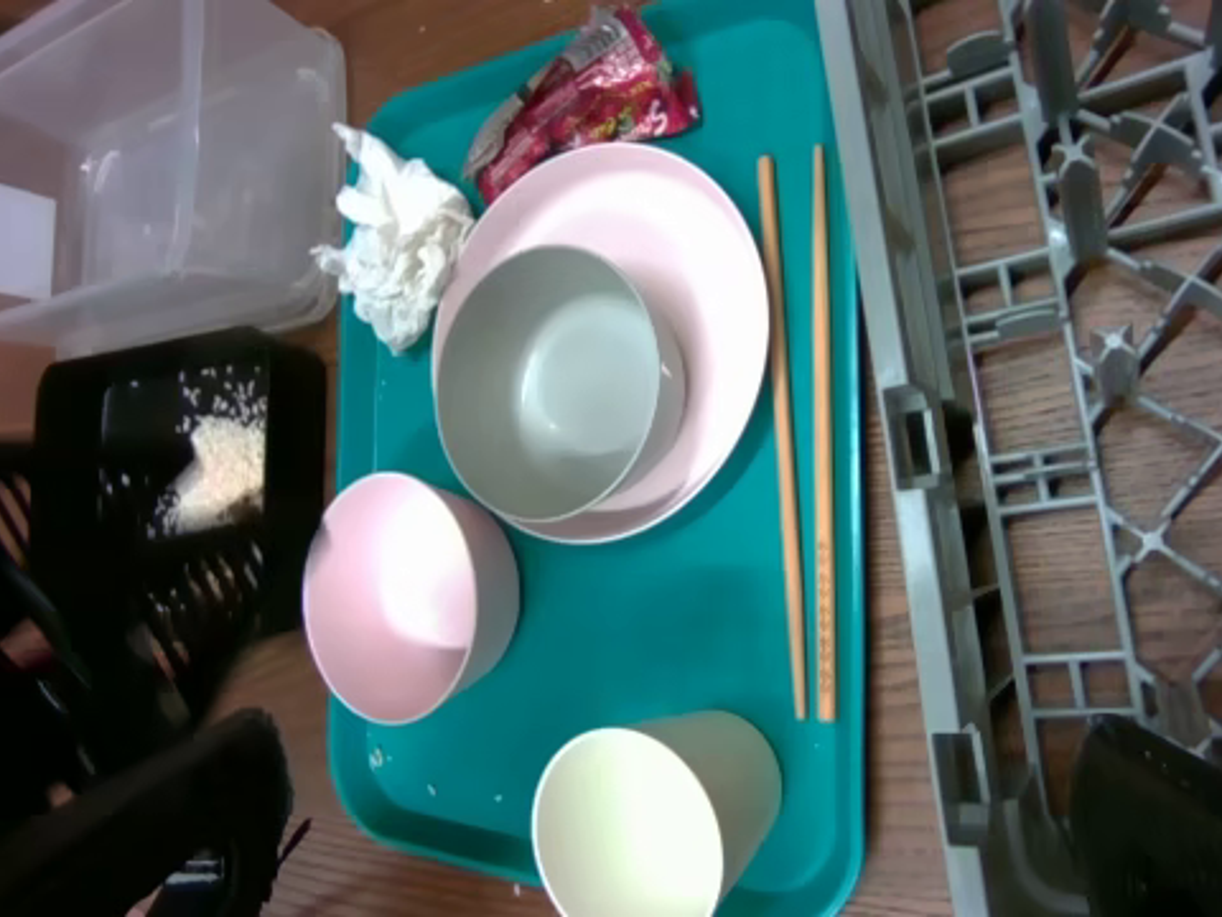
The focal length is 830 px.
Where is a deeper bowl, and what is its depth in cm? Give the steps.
Position in the image: (561, 383)
Edge pixels: (471, 290), (627, 482)
Apparent size = sqrt((627 - 471)^2 + (482 - 290)^2) = 247 px
Real size ≈ 11.3 cm
Depth = focal length * real size / apparent size = 830 * 11.3 / 247 = 38.0 cm
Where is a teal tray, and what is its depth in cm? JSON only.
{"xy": [650, 622], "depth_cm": 37.8}
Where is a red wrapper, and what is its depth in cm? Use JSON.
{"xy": [612, 92], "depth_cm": 37.8}
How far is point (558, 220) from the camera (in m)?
0.41
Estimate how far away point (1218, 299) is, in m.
0.26
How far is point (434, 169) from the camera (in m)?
0.47
